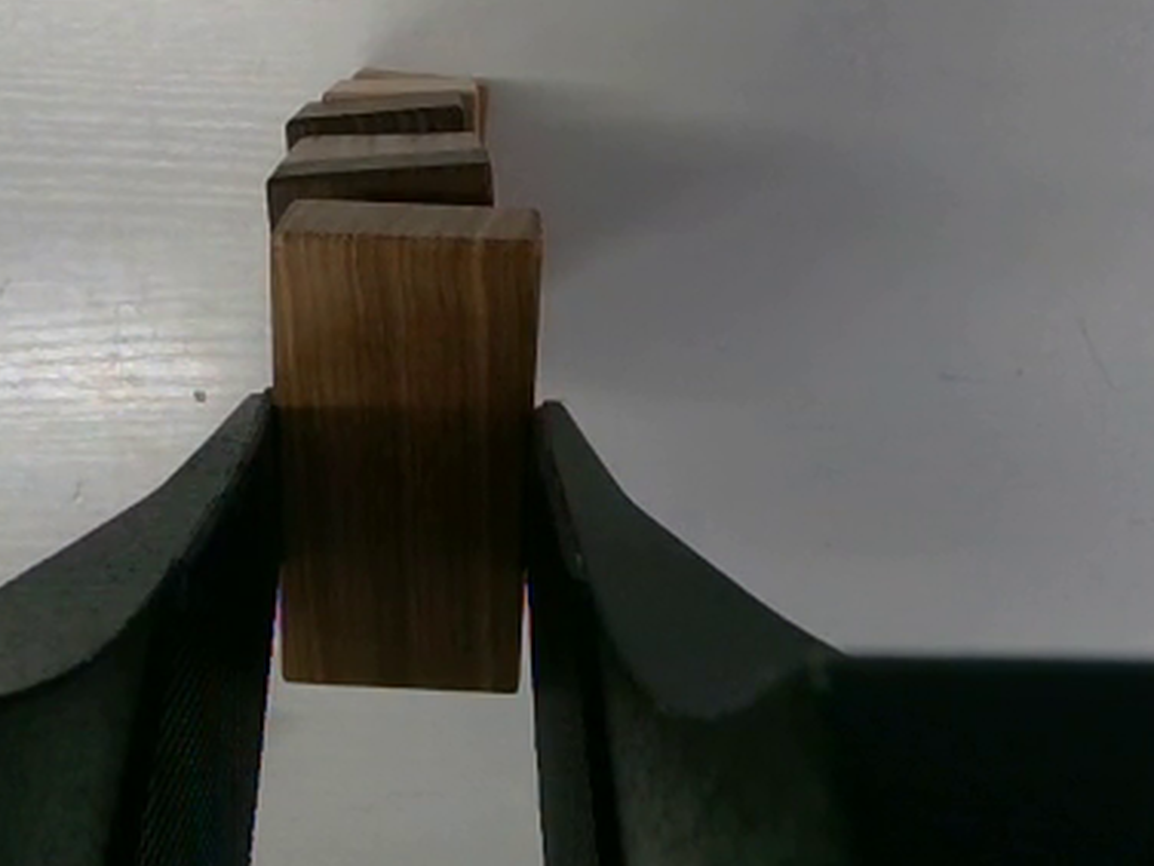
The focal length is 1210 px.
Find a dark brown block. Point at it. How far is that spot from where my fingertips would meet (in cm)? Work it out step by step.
Where the fingertips would meet: pixel (407, 415), depth ≈ 14.9 cm
Dark brown block: pixel (403, 308), depth ≈ 13.8 cm
Ahead = object depth - fingertip depth = 13.8 - 14.9 = -1.1 cm
Right of the fingertips ≈ 0.0 cm
Down from the fingertips ≈ -1.3 cm
Distance = √(ahead² + right² + down²) = √((-1.1)² + 0.0² + (-1.3)²) = 1.7 cm
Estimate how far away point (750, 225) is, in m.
0.278
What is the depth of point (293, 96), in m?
0.273
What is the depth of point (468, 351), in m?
0.139
